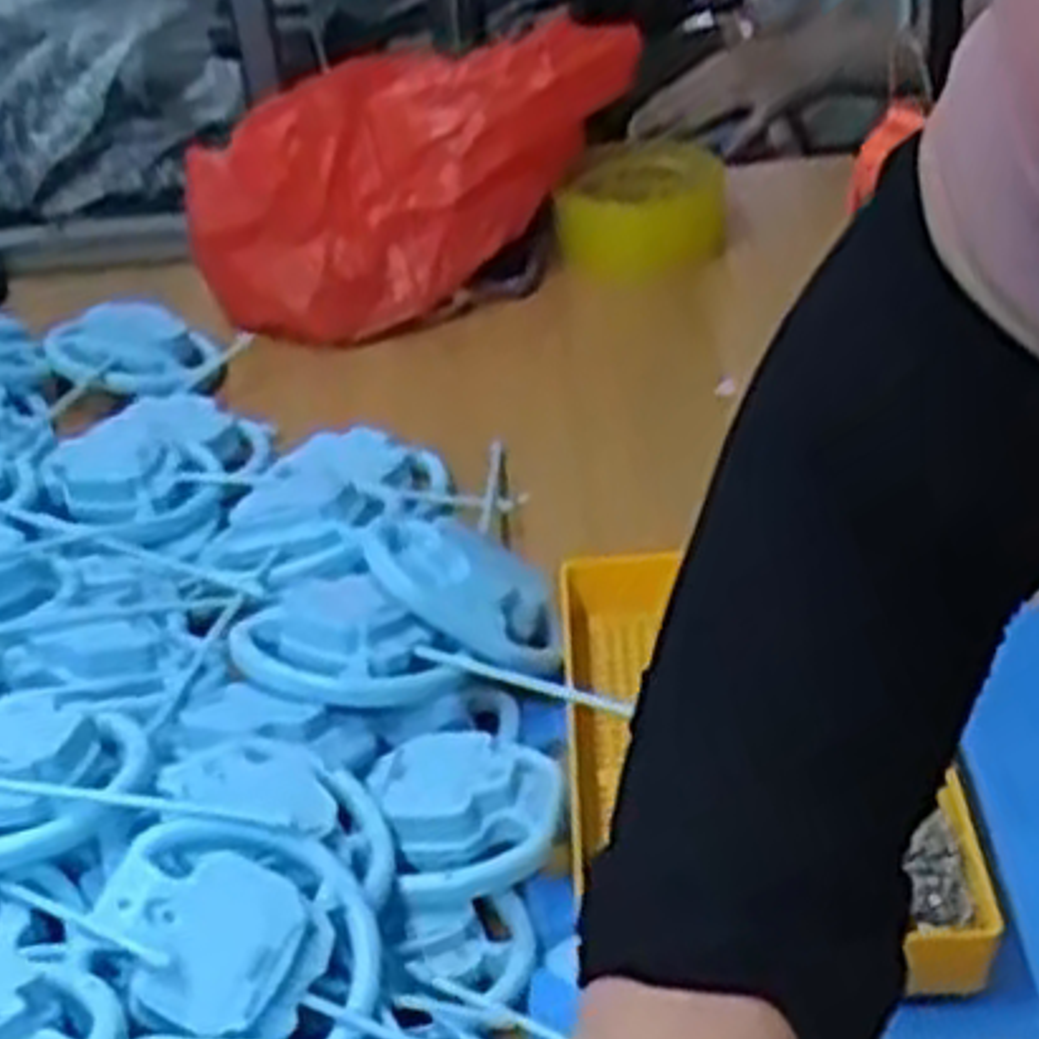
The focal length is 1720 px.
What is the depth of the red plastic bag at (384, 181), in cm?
116.4
